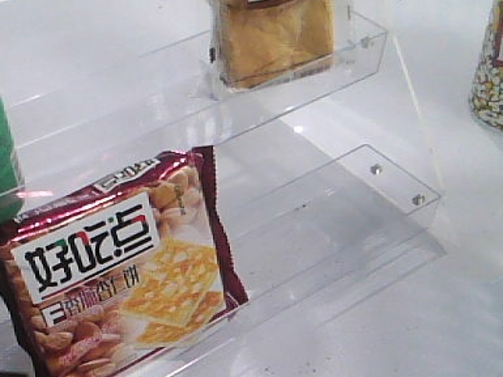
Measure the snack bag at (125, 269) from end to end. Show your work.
True size ≈ 13.6 cm
Opposite edges: (14, 323), (220, 224)
Size in the image = √((220 - 14)² + (323 - 224)²) = 229 px
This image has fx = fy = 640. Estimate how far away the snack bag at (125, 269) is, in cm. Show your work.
Distance = focal length · true size / size in the image = 640 · 13.6 / 229 = 38.0 cm
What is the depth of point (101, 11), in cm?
75.1
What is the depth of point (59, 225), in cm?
33.5
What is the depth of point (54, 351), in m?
0.361
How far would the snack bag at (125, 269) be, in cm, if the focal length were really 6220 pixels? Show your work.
Distance = focal length · true size / size in the image = 6220 · 13.6 / 229 = 369.4 cm
